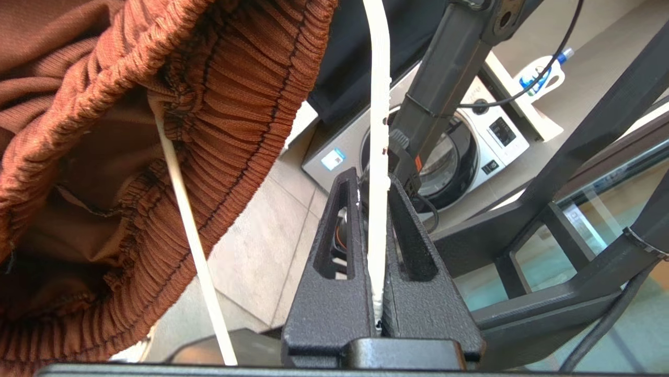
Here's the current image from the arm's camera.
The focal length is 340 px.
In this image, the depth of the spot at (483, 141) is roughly 144 cm.
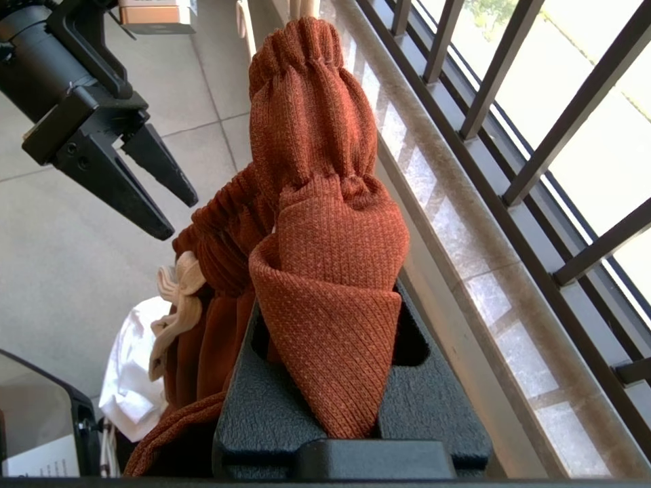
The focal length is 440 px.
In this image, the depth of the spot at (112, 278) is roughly 93 cm.
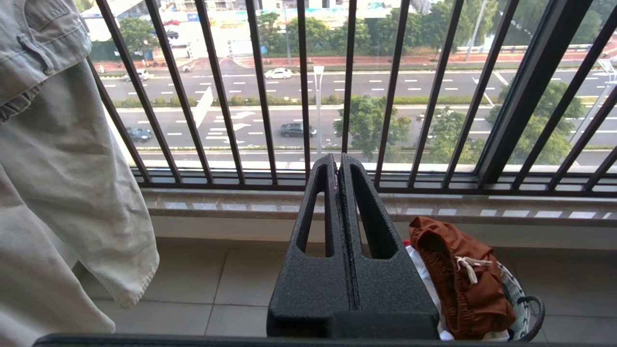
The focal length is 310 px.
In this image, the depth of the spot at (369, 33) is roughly 81 cm.
